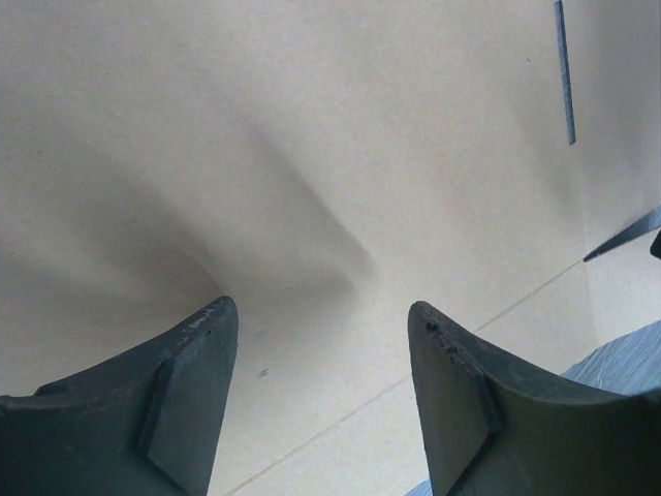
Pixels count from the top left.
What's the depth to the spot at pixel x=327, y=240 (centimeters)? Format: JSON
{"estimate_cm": 15.8}

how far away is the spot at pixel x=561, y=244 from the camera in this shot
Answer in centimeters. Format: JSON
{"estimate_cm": 21.2}

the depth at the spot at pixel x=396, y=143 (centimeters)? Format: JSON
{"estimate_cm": 15.9}

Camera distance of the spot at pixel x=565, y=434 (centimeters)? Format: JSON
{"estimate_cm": 5.1}

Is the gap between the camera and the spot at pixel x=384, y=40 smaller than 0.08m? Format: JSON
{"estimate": false}

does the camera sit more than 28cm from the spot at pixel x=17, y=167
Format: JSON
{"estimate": false}

